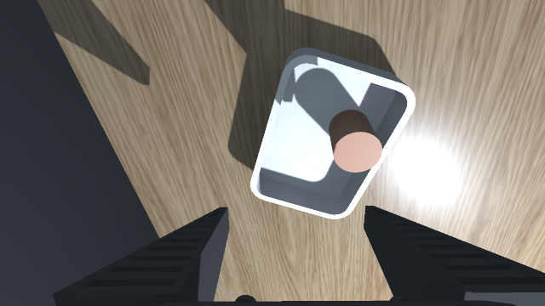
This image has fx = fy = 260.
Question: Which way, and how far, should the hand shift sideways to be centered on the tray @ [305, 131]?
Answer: 0.9 cm to the right

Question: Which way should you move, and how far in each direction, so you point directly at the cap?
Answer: 3.1 cm to the right and 3.5 cm up

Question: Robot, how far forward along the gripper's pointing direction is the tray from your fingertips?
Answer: 5.4 cm

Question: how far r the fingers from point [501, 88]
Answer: 13.9 cm

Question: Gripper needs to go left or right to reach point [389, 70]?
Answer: right

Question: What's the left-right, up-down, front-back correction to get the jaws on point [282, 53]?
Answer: 0.7 cm to the left, 8.0 cm up and 4.7 cm forward

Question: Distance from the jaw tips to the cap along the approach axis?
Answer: 1.9 cm

